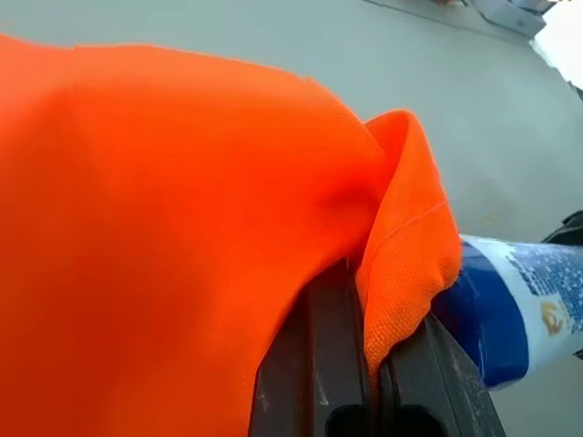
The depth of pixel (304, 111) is 9 cm.
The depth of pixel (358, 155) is 9 cm.
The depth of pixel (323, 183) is 9 cm.
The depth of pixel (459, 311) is 11 cm.
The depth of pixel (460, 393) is 6 cm.
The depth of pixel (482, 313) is 11 cm.
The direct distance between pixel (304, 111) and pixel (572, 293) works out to 10 cm.
